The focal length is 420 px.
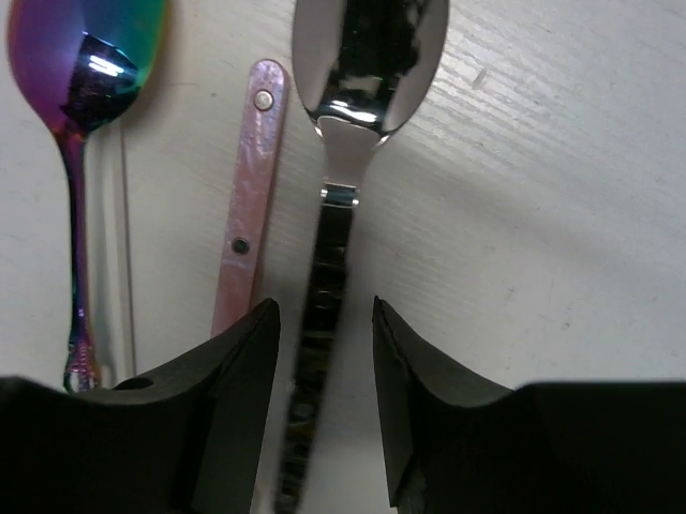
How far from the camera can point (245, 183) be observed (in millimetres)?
137

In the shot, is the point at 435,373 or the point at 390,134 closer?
the point at 435,373

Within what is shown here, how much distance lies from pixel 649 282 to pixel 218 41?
0.162 metres

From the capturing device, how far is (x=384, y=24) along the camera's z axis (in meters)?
0.118

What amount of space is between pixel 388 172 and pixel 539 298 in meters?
0.069

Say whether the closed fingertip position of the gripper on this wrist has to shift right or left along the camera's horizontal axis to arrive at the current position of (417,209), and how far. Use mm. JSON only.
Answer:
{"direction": "right", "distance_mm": 31}

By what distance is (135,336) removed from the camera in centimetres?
16.0

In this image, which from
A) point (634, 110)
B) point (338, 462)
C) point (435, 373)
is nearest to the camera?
point (435, 373)

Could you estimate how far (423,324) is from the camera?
15.2 cm

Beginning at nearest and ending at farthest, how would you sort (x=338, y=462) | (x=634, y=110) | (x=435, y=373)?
(x=435, y=373), (x=634, y=110), (x=338, y=462)

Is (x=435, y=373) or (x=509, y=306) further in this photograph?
(x=509, y=306)

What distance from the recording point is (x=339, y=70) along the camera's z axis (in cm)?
12.2

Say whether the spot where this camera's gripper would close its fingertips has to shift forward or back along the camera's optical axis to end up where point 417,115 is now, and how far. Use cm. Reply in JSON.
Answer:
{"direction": "back", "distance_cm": 1.9}

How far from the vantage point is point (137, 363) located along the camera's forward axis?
0.538 ft

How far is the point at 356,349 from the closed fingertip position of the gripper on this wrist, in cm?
2.0

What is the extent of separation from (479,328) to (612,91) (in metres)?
0.086

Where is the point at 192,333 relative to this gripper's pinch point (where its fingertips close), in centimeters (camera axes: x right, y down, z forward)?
(-5.1, 1.0, 0.9)

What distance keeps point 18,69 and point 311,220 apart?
92mm

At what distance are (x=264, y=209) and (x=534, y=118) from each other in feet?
0.295

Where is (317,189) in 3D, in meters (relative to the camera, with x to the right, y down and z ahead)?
(-0.008, -0.025, 0.139)

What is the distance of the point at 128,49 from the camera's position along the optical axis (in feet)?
0.374

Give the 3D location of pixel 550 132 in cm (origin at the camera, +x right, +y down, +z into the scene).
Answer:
(6.5, -4.1, 13.0)

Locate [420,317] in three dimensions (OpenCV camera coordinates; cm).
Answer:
(2.8, 1.9, 15.1)

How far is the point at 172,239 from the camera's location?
0.147m

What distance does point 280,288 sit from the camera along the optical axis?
0.495ft

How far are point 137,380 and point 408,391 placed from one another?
0.050 metres

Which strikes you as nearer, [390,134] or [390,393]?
[390,393]
